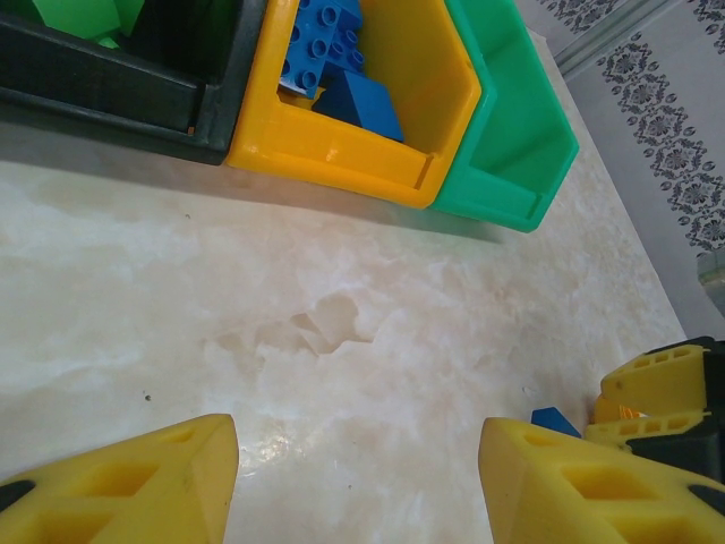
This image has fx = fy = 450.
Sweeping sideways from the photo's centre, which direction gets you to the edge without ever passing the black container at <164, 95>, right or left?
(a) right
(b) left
a
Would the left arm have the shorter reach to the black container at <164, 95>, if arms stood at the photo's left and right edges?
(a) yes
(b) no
a
